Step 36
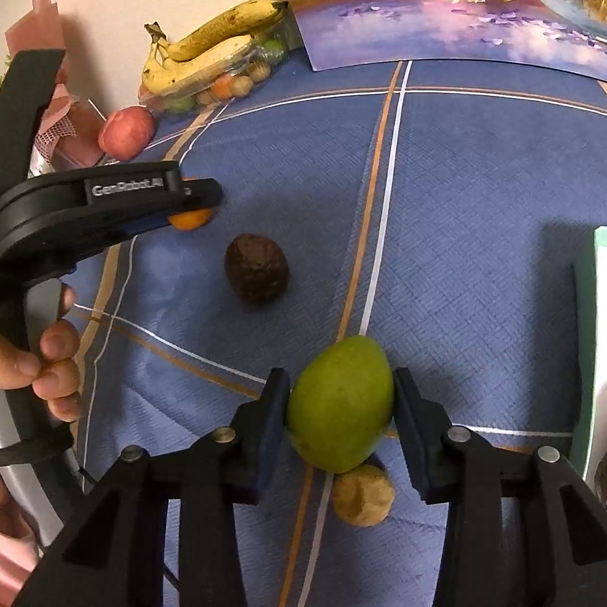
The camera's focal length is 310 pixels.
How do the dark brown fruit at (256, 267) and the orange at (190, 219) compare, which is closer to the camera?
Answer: The dark brown fruit.
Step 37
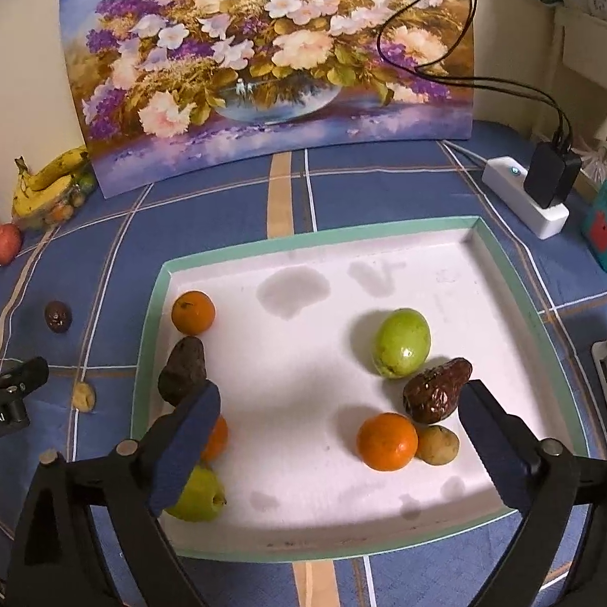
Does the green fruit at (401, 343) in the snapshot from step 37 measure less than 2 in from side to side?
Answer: Yep.
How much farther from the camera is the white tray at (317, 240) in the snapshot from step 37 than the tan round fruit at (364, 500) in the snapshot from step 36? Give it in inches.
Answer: 6.3 in.
